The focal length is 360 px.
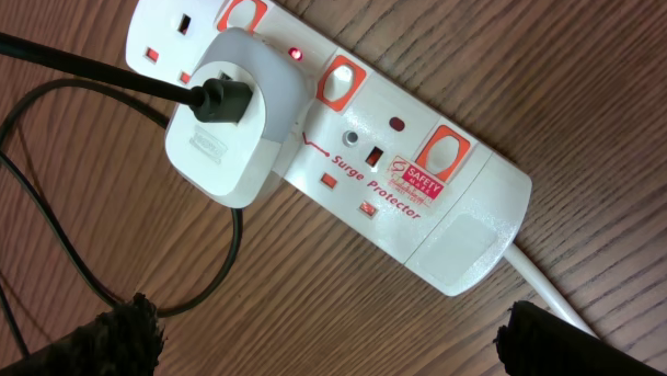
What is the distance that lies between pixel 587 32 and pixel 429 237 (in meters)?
0.11

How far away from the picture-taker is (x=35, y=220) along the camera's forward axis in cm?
27.0

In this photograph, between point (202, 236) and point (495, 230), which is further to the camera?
point (202, 236)

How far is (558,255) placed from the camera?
0.561 ft

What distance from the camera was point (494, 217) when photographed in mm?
149

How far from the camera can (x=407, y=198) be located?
0.16 metres

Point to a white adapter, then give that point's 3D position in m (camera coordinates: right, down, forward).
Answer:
(215,155), at (-0.046, -0.013, 0.140)

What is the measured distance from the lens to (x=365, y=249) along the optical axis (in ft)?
0.65

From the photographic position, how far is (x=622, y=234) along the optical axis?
16.0 centimetres

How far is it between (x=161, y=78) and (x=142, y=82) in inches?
3.81

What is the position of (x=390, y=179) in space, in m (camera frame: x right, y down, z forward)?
(0.025, -0.004, 0.157)

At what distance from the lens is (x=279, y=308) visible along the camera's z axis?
22.6cm

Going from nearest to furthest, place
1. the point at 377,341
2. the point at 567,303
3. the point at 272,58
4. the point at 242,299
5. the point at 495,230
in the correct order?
1. the point at 272,58
2. the point at 495,230
3. the point at 567,303
4. the point at 377,341
5. the point at 242,299

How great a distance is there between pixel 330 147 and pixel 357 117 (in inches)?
0.72

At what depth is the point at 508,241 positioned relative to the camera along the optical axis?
5.88 inches

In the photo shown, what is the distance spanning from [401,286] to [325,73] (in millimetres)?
121

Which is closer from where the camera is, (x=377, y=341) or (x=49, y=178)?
(x=377, y=341)

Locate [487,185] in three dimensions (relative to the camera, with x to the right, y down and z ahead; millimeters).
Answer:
(65, -1, 148)
